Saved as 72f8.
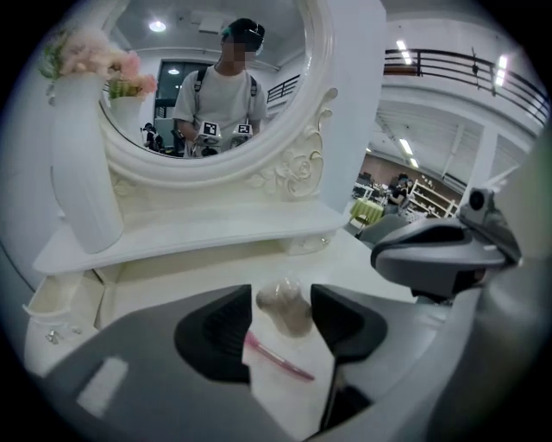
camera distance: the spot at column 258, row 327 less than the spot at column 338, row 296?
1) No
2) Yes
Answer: 1
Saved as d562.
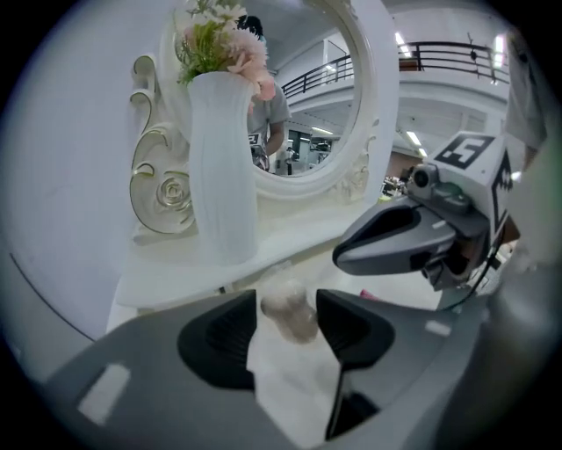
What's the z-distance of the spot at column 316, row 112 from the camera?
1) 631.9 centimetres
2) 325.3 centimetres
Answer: 2
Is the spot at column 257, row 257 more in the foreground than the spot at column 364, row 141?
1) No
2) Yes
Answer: 2
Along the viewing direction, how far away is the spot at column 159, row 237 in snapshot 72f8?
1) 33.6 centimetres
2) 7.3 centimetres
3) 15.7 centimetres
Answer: 3
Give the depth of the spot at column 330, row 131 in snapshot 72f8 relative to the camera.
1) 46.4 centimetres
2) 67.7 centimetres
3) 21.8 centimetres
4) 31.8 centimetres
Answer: 4
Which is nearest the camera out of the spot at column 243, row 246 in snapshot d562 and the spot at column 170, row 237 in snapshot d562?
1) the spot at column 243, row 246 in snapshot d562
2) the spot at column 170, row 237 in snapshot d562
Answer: 1
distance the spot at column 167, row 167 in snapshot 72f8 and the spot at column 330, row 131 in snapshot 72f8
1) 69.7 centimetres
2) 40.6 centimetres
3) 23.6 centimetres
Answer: 2
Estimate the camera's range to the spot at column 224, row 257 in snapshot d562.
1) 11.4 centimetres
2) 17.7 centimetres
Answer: 2
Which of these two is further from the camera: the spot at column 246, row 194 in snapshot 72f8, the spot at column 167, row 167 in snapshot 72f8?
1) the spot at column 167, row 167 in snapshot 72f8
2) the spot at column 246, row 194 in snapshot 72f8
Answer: 2
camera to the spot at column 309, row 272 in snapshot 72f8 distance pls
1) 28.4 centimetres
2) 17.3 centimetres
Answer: 1
